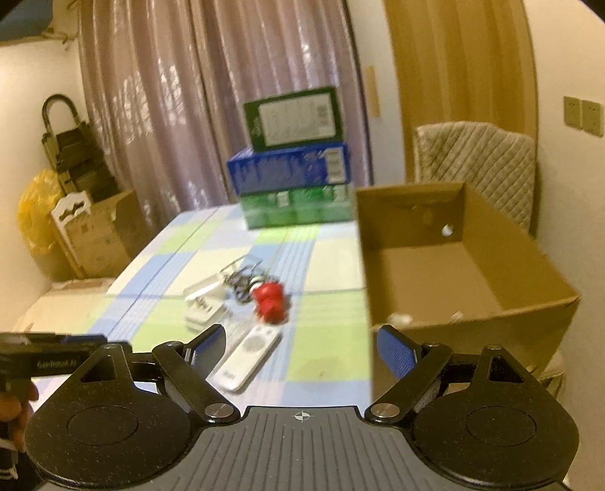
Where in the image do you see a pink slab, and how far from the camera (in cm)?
no pink slab visible
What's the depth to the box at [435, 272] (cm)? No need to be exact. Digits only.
45
